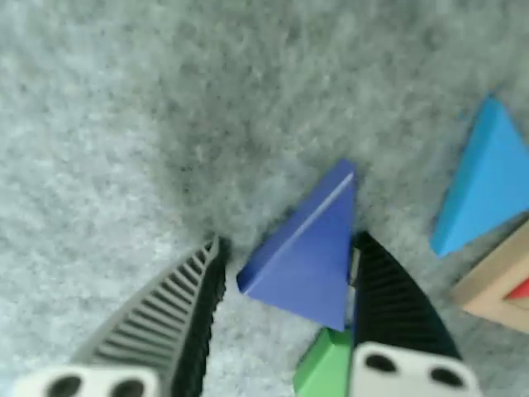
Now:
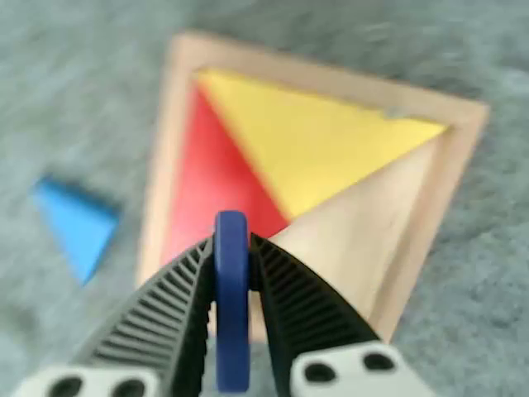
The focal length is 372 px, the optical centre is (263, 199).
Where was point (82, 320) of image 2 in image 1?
hidden
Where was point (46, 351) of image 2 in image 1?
[296, 321]
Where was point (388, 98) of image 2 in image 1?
out of view
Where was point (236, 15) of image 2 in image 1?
out of view
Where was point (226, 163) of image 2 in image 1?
out of view
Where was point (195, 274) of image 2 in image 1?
on the gripper
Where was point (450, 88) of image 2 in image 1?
out of view
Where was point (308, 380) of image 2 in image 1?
on the gripper
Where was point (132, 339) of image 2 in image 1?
on the gripper
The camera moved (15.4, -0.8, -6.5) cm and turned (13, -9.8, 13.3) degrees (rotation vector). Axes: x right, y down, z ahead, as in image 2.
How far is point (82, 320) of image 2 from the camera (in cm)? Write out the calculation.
Same point in image 1: hidden, so can't triangulate
Estimated depth ≈ 17.9 cm
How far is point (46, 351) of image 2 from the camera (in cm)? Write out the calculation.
Same point in image 1: (296, 321)
Lens distortion: small
With the camera's turn undone = (296, 321) rotated by (-13, 9.8, -13.3) degrees = (411, 409)
Disparity in x = 411 − 46 = 365 px
Pixels from centre = 411 − 263 = 148 px
Depth = (focal length × move right − pixels from centre × move ahead) / disparity = (372 × 15.4 − 148 × (-6.5)) / 365 = (5728.8 − (-962)) / 365 = 6690.8 / 365 = 18.3 cm
